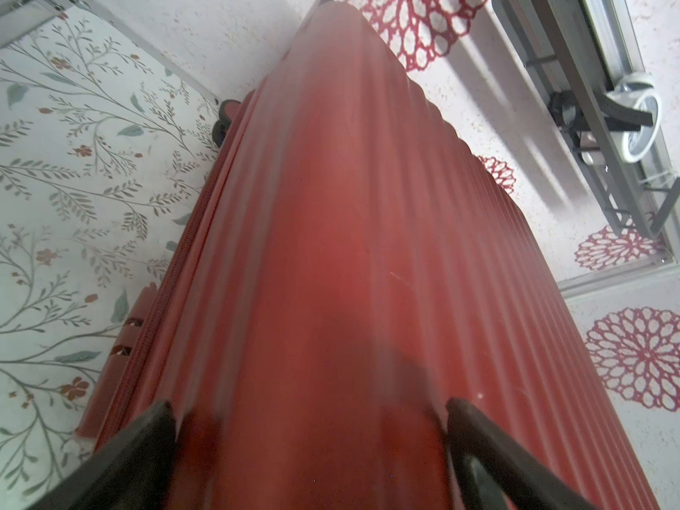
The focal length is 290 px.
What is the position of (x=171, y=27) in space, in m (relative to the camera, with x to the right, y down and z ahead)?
(-0.236, -0.298, 0.379)

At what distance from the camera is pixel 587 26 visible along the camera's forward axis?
354mm

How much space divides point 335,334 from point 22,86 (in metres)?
0.379

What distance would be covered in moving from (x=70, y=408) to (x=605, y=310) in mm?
1047

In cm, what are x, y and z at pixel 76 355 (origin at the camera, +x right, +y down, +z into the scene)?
(-20.5, 7.3, 20.6)

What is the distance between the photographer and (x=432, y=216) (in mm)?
182

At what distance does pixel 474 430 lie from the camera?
0.290 feet

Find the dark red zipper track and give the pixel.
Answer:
(181,264)

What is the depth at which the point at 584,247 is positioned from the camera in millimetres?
700

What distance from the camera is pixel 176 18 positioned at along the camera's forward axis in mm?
370

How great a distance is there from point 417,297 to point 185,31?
1.549 ft

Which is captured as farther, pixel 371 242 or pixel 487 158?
pixel 487 158

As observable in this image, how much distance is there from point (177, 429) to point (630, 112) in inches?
20.02

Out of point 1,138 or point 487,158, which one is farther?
point 487,158

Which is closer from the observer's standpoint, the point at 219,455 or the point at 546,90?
the point at 219,455

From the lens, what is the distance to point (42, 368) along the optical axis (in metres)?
0.191

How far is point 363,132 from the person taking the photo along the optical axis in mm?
162

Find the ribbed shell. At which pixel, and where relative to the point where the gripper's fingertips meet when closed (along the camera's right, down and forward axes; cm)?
(349, 220), offset (1.1, -6.4, 2.8)

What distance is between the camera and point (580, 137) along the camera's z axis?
0.395m
